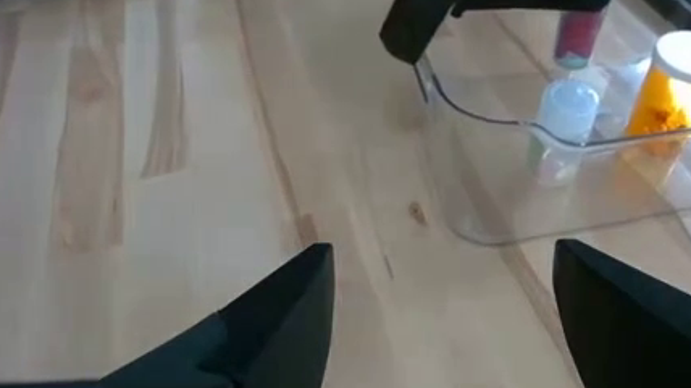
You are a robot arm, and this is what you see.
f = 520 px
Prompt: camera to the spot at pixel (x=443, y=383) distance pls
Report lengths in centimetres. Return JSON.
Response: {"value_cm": 25.3}

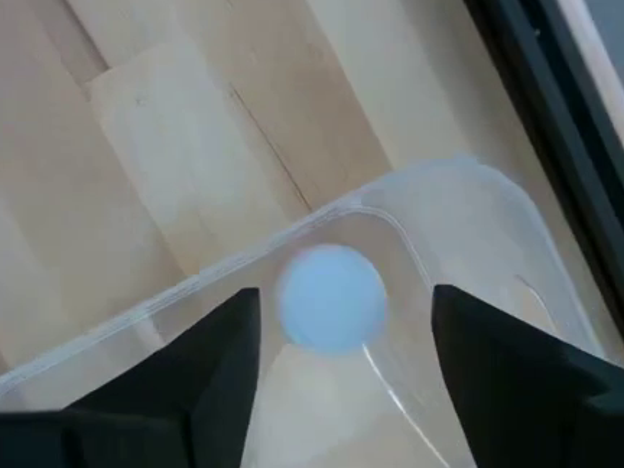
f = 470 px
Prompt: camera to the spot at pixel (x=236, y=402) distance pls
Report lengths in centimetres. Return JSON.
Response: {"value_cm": 8.2}

